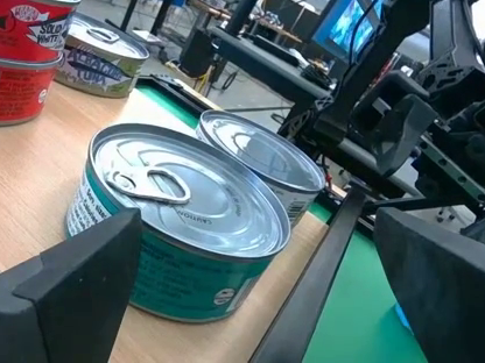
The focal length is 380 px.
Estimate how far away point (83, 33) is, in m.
0.281
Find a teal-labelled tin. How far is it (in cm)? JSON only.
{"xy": [176, 218], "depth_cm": 12.8}
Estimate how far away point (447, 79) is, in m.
0.388
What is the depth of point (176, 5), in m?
4.859
